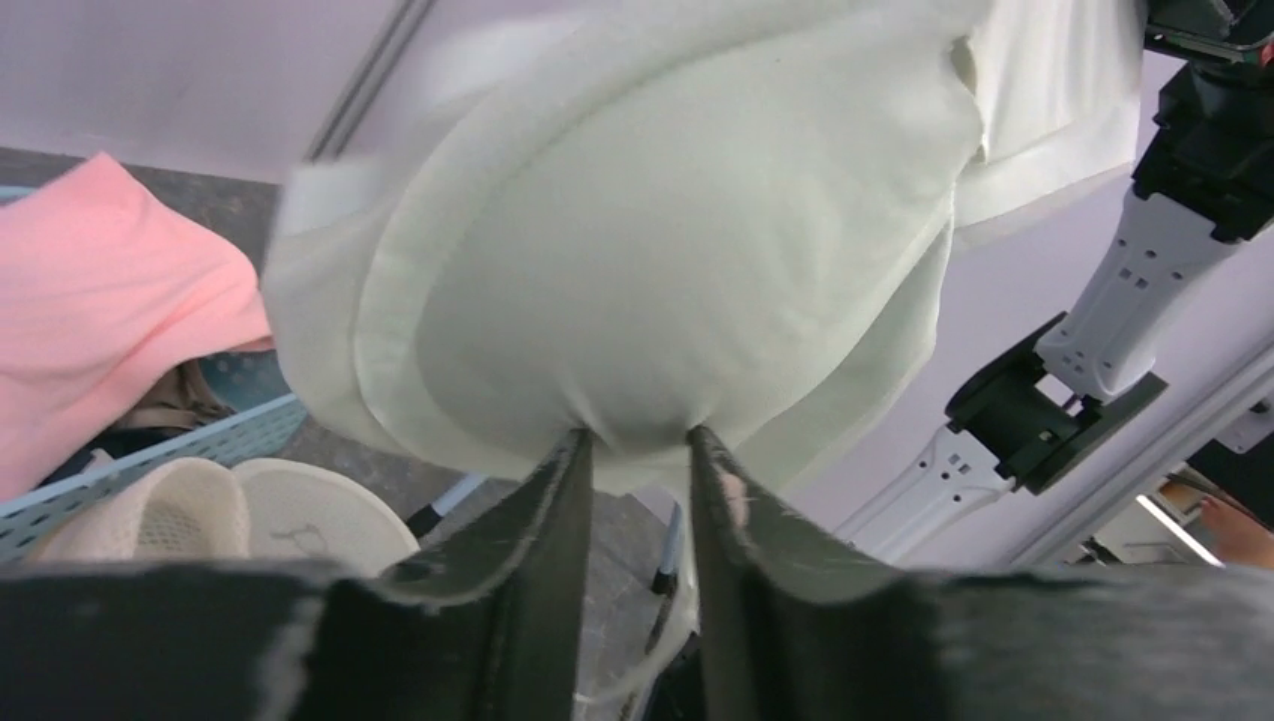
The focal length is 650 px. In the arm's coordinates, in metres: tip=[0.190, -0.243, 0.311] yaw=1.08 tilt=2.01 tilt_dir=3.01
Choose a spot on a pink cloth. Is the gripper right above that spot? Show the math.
Pink cloth: pixel (129, 296)
Spot straight below the gripper: (638, 443)
Error right in the image ~ -0.229 m
Error up in the image ~ 0.238 m
Image right, in the arm's axes = (cos(yaw), sin(yaw)) = (cos(1.08), sin(1.08)) = (0.471, 0.882)
Image up, in the arm's axes = (-sin(yaw), cos(yaw)) = (-0.882, 0.471)
Move = error right * image right + error up * image up = -0.229 * (0.471, 0.882) + 0.238 * (-0.882, 0.471) = (-0.318, -0.090) m
New position = tip + move = (0.190, -0.243) + (-0.318, -0.090) = (-0.128, -0.333) m
Distance to move = sqrt((-0.318)**2 + (-0.090)**2) = 0.330 m
Lined up (within 0.02 m)? 0.330 >= 0.02, so no
